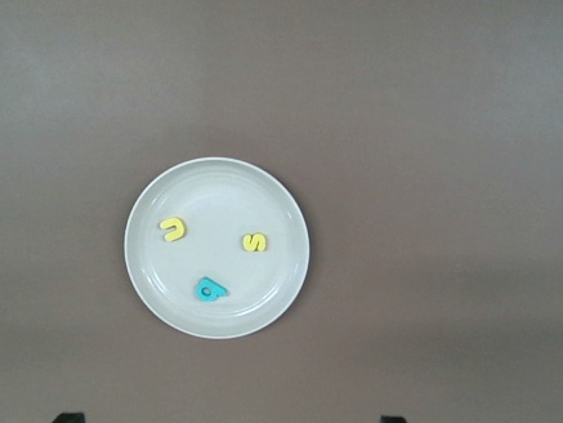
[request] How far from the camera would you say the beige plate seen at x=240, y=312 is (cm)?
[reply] Estimated at 56.4 cm.
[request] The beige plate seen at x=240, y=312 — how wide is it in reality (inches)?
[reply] About 7.9 in.
